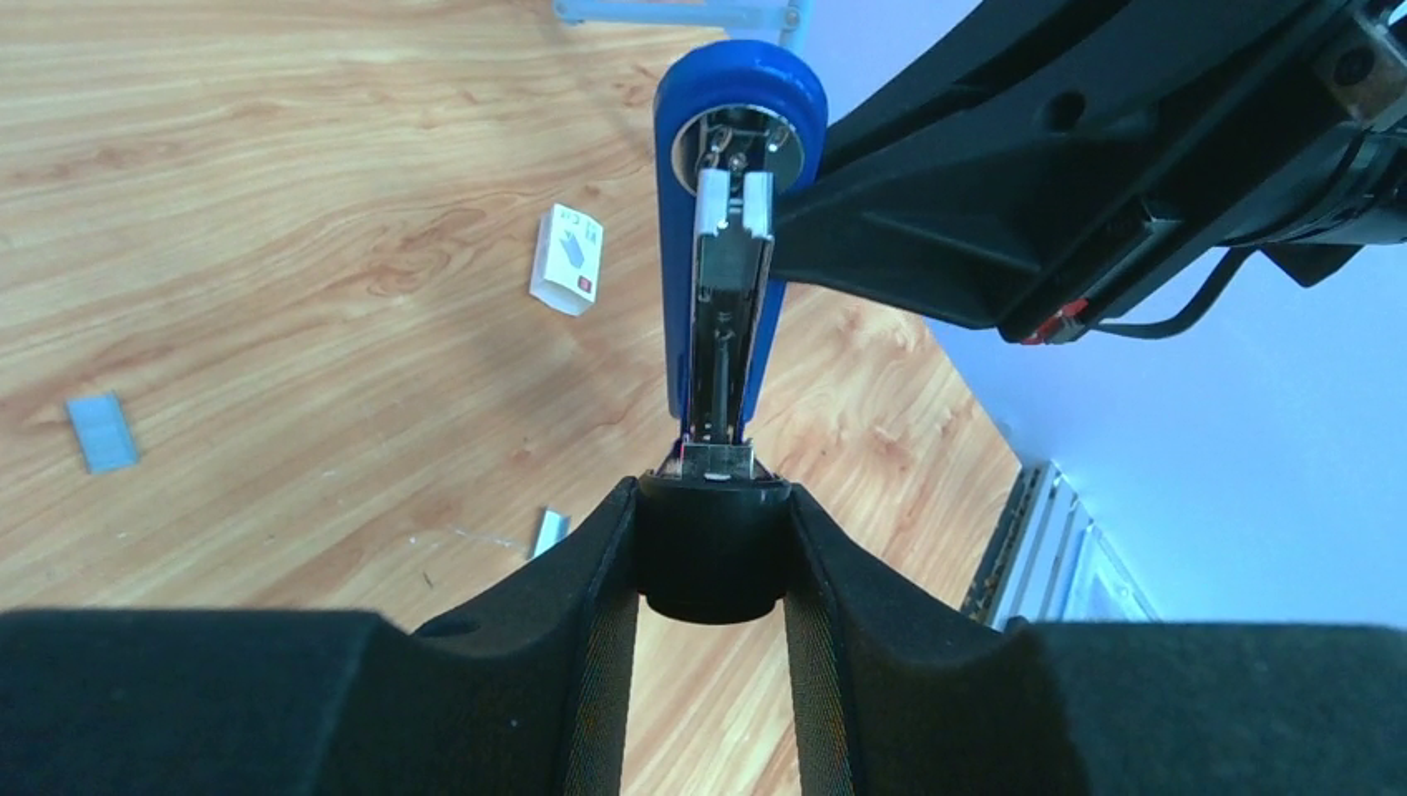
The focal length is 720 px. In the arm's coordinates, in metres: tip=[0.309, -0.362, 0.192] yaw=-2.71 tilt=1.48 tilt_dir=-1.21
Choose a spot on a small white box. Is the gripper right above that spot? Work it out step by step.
Small white box: at (564, 286)
Spot straight below the gripper: (712, 494)
Offset right in the picture ≈ 0.020 m (as if seen from straight overhead; perspective puts the point's pixel left of the landing spot)
Offset up in the picture ≈ 0.184 m
Picture right, in the arm's axes = (cos(yaw), sin(yaw)) = (cos(-2.71), sin(-2.71)) = (-0.908, -0.418)
Picture up, in the arm's axes = (-sin(yaw), cos(yaw)) = (0.418, -0.908)
Move = offset right * picture right + offset up * picture up = 0.020 * (-0.908, -0.418) + 0.184 * (0.418, -0.908) = (0.059, -0.175) m
Goal = tip + move = (0.309, -0.362) + (0.059, -0.175) = (0.368, -0.537) m
Length of the move = sqrt(0.059^2 + (-0.175)^2) = 0.185 m
Lined up (within 0.02 m)? 0.185 >= 0.02, so no
